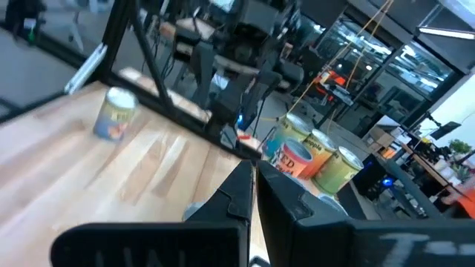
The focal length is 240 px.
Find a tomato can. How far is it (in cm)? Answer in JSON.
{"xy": [291, 159], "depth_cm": 42.9}
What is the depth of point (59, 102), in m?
0.55
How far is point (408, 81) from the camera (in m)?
4.72
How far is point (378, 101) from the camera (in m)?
4.96
